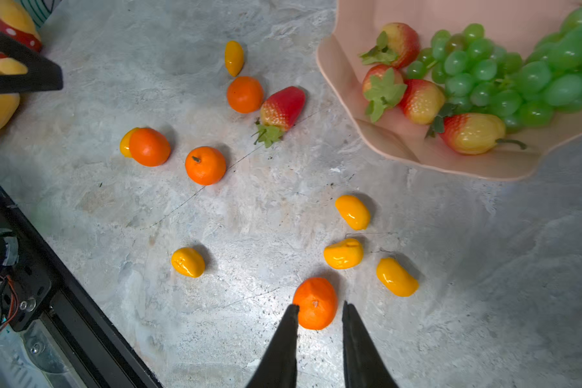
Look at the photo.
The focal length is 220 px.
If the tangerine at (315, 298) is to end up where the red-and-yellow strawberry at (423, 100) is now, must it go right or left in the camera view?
right
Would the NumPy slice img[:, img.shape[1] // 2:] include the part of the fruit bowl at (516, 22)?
yes
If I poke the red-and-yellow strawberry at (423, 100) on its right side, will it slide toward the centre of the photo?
yes
